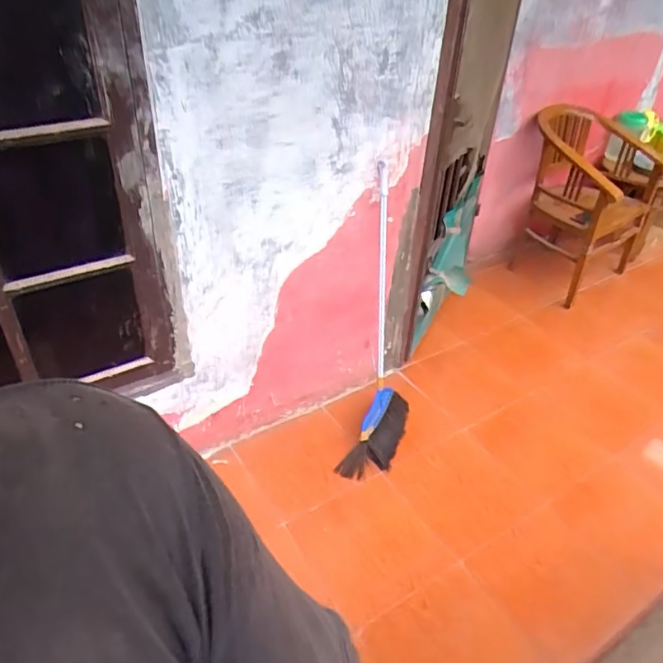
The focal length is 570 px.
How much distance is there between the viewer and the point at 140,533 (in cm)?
21.2

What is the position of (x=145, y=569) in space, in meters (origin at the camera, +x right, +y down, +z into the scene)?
(-0.069, 0.088, 0.211)

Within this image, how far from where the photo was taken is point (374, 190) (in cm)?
166.5

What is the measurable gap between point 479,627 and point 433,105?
148.5 cm

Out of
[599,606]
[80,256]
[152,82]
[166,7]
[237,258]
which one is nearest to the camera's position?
[166,7]

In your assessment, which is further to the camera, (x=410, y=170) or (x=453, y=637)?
(x=410, y=170)

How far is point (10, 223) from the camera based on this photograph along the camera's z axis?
122.6 cm

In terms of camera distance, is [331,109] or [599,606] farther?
[599,606]

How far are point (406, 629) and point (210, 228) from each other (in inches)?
46.58

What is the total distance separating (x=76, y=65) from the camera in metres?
1.02

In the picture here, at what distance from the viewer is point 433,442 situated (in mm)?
2053

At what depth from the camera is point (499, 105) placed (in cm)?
240.6

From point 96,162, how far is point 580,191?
2204 millimetres

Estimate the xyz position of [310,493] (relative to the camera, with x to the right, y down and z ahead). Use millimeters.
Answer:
(-69, 532, 1865)

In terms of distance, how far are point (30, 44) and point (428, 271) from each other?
1.41 meters

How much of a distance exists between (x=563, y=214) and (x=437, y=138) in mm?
1237

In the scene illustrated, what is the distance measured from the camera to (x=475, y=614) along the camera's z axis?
160.7 cm

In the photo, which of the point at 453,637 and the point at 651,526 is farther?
the point at 651,526

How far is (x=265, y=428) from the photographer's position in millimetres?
2003

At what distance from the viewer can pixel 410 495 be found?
1865 millimetres

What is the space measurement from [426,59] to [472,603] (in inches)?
60.71

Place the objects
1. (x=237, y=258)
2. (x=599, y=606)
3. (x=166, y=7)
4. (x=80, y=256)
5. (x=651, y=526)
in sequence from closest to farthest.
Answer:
(x=166, y=7) < (x=80, y=256) < (x=237, y=258) < (x=599, y=606) < (x=651, y=526)

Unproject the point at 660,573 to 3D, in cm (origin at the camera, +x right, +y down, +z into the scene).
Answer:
(100.4, 73.8, 173.2)
